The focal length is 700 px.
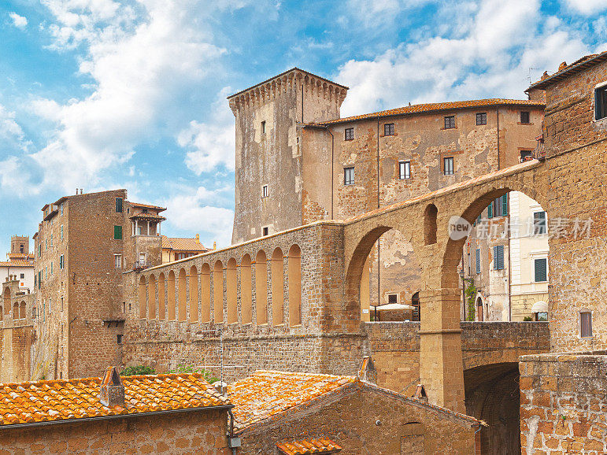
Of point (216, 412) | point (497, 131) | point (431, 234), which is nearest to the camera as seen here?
point (216, 412)

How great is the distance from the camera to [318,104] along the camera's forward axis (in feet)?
140

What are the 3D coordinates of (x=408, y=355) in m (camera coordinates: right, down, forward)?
(3.57, 4.33, 23.78)

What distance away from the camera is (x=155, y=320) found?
43995 mm

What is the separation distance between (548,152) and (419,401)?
811cm

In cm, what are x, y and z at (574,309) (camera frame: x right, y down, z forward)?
(721, 219, 1869)

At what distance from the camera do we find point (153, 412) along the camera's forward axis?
12.4 meters

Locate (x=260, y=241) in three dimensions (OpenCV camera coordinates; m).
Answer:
(-1.86, 0.60, 30.81)

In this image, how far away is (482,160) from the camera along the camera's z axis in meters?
38.4

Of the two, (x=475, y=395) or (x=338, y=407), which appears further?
(x=475, y=395)

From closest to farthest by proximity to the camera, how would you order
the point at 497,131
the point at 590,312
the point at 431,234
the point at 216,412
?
the point at 216,412
the point at 590,312
the point at 431,234
the point at 497,131

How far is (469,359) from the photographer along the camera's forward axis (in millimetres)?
23217

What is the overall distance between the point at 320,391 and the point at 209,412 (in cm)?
269

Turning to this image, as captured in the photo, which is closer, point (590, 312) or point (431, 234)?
point (590, 312)

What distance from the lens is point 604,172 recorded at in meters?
17.8

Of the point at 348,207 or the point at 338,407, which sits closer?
the point at 338,407

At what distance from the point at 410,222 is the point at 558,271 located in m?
5.35

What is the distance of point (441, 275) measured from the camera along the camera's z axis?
21.6 metres

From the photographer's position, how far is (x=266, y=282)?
31448 mm

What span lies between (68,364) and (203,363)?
55.8ft

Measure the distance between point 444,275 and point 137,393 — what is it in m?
11.4

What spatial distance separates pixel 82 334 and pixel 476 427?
38.2 metres

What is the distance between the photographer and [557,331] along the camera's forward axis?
19192mm
